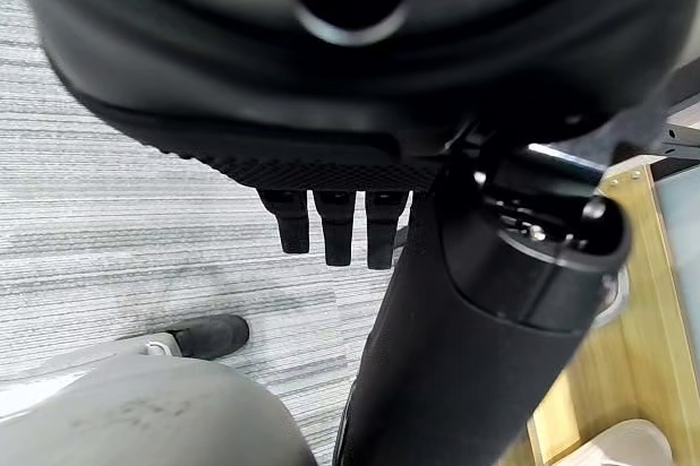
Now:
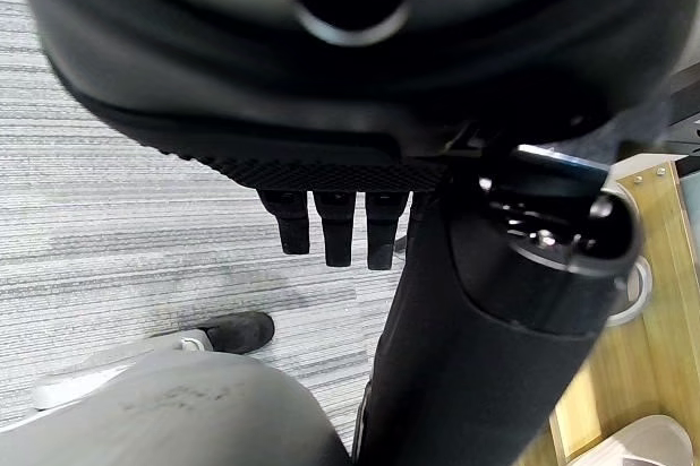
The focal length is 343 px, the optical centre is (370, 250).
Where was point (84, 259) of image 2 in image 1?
[46, 258]
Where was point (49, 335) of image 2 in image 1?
[7, 337]
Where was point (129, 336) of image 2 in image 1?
[93, 339]
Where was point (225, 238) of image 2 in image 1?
[199, 237]
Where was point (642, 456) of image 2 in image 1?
[621, 461]
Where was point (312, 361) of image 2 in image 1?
[288, 366]
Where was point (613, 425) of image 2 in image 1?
[591, 430]
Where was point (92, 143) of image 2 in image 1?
[59, 137]
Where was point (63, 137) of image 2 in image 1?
[29, 131]
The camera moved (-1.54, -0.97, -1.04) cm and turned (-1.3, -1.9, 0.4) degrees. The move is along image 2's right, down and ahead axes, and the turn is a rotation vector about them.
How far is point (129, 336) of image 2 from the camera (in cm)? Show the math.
Match in image 1: (93, 339)
Lens distortion: small
With the camera's turn undone = (93, 339) rotated by (1.3, 1.9, -0.4) degrees = (113, 330)
Parallax in x = 113 - 129 = -16 px
Pixels from centre = 113 - 370 = -257 px
Depth = (focal length * move right - pixels from centre * move ahead) / parallax = (343 * (-1.54) - (-257) * (-1.04)) / (-16) = (-528.22 - 267.28) / (-16) = -795.5 / (-16) = 49.7 cm
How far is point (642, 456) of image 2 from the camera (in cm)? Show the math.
Match in image 1: (621, 461)
Lens distortion: small
With the camera's turn undone = (621, 461) rotated by (1.3, 1.9, -0.4) degrees = (637, 454)
Parallax in x = 637 - 642 = -5 px, too small to triangulate
Depth ≈ 40.1 cm
